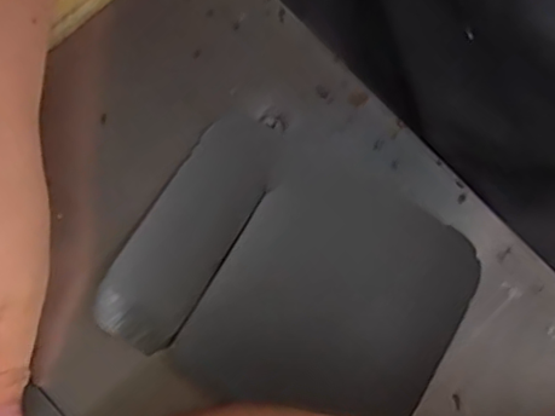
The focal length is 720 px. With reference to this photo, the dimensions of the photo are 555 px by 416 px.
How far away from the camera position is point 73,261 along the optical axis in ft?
0.97

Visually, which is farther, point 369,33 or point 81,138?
point 369,33

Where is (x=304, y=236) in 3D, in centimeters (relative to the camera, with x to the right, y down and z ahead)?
(1.1, 1.2, 29.6)

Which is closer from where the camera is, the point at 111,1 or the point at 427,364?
the point at 427,364

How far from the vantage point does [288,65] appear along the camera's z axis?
314mm

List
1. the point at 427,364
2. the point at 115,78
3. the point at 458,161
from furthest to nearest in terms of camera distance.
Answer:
1. the point at 458,161
2. the point at 115,78
3. the point at 427,364

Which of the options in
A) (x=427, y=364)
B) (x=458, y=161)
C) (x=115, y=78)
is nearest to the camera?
(x=427, y=364)

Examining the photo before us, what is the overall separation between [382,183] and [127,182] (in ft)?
0.35

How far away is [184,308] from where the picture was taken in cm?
28.8

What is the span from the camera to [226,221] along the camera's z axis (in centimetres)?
29.6

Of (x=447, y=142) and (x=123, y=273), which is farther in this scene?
(x=447, y=142)

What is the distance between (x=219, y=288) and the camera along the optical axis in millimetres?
290

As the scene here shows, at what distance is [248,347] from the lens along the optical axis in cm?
28.7

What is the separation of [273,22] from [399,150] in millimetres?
80

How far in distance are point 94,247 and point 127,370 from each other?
52mm

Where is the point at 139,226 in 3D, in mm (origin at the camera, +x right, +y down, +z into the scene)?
(-57, 8, 295)

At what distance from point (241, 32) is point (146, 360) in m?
0.15

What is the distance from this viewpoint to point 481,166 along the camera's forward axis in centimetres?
46.5

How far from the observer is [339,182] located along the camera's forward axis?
30.0 centimetres

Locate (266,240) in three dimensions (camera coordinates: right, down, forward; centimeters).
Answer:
(-0.4, 1.3, 29.5)

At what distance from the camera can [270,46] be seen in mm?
316

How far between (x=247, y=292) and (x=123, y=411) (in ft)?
0.22

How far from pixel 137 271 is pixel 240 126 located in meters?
0.07
